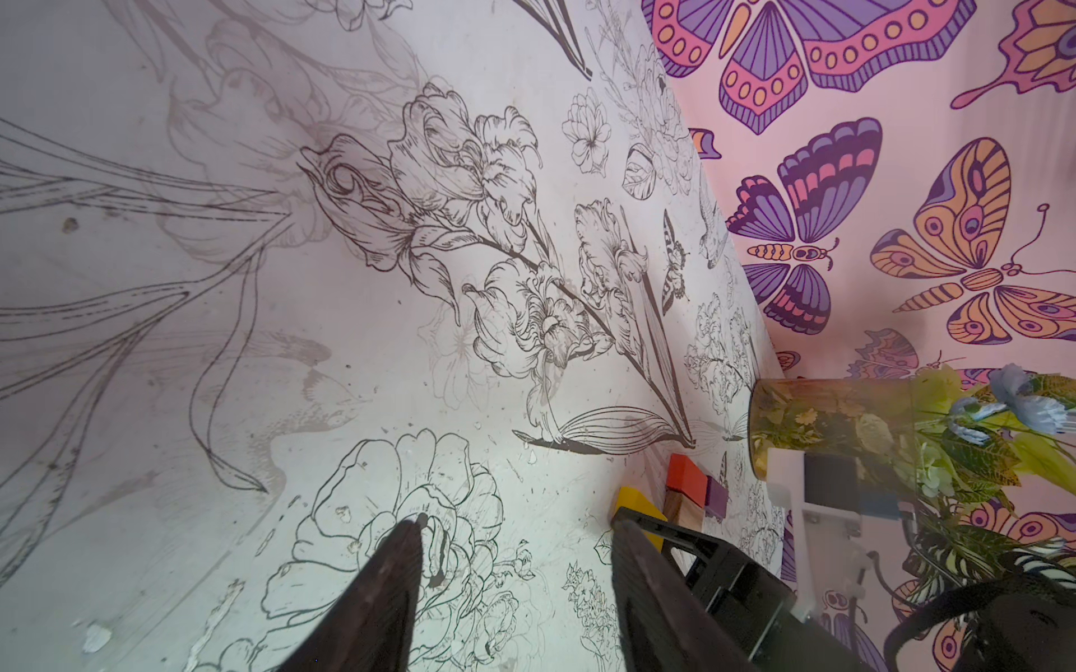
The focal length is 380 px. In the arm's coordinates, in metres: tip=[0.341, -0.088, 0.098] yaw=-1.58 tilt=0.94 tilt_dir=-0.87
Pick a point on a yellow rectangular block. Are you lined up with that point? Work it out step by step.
Yellow rectangular block: at (633, 500)
Spot straight below the gripper: (366, 474)
Offset right in the picture ≈ 0.205 m
Offset up in the picture ≈ -0.056 m
Picture right, in the arm's axes = (cos(yaw), sin(yaw)) = (cos(-1.58), sin(-1.58)) = (-0.009, -1.000)
Picture up, in the arm's axes = (-sin(yaw), cos(yaw)) = (1.000, -0.009)
Move = offset right * picture right + offset up * picture up = 0.205 * (-0.009, -1.000) + (-0.056) * (1.000, -0.009) = (-0.058, -0.204) m
New position = tip + move = (0.341, -0.088) + (-0.058, -0.204) = (0.283, -0.292) m
Length of the move = sqrt((-0.058)^2 + (-0.204)^2) = 0.212 m
Lined up (within 0.02 m)? 0.212 >= 0.02, so no
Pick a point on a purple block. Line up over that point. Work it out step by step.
Purple block: at (715, 491)
Spot straight below the gripper: (366, 474)
Offset right in the picture ≈ 0.368 m
Offset up in the picture ≈ -0.085 m
Picture right, in the arm's axes = (cos(yaw), sin(yaw)) = (cos(-1.58), sin(-1.58)) = (-0.009, -1.000)
Picture up, in the arm's axes = (-sin(yaw), cos(yaw)) = (1.000, -0.009)
Move = offset right * picture right + offset up * picture up = 0.368 * (-0.009, -1.000) + (-0.085) * (1.000, -0.009) = (-0.088, -0.367) m
New position = tip + move = (0.341, -0.088) + (-0.088, -0.367) = (0.253, -0.455) m
Length of the move = sqrt((-0.088)^2 + (-0.367)^2) = 0.377 m
Lined up already (within 0.02 m)? 0.377 >= 0.02, so no
